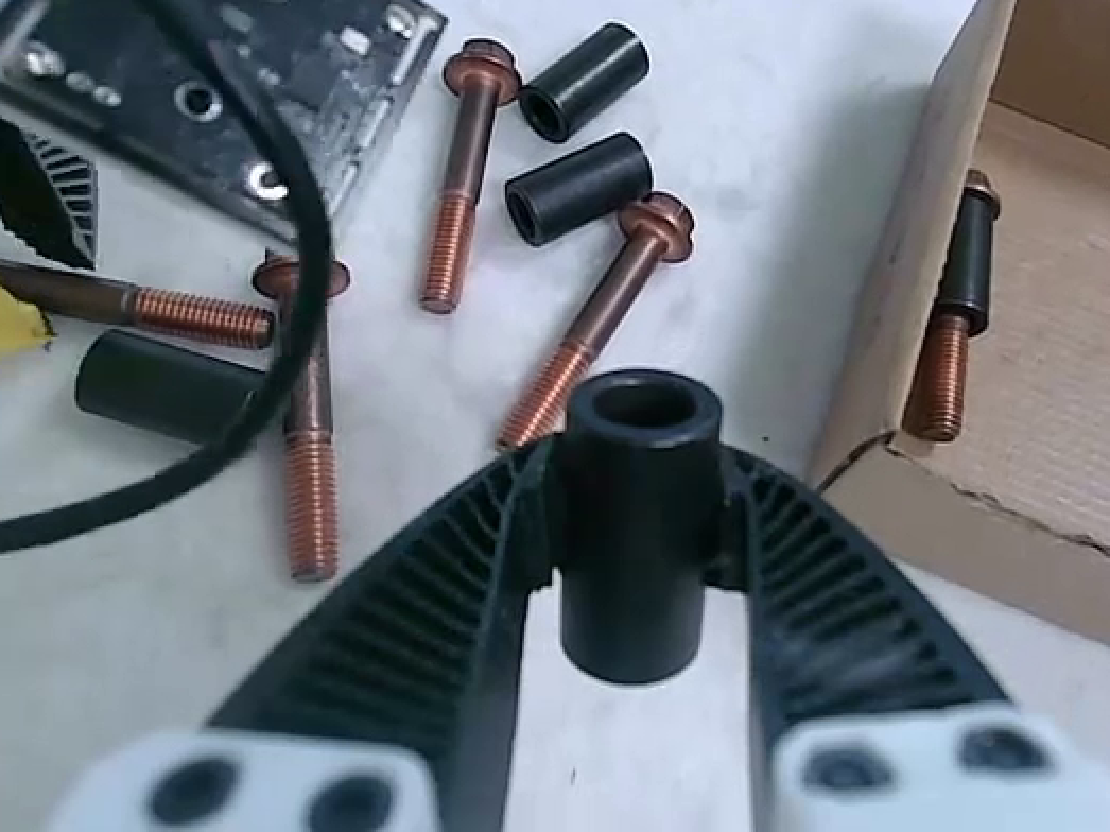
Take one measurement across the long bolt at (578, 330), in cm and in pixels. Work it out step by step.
True span ≈ 7.3 cm
Edge pixels: (499, 433), (680, 200)
Span in the image = sqrt((680 - 499)^2 + (433 - 200)^2) = 295 px
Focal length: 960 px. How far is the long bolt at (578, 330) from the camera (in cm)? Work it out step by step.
Depth = focal length * true span / span in the image = 960 * 7.3 / 295 = 23.8 cm
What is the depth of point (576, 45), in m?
0.28
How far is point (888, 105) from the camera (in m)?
0.29
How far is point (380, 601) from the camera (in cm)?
9.7
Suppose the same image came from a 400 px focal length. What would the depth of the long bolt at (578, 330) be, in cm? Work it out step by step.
Depth = focal length * true span / span in the image = 400 * 7.3 / 295 = 9.9 cm
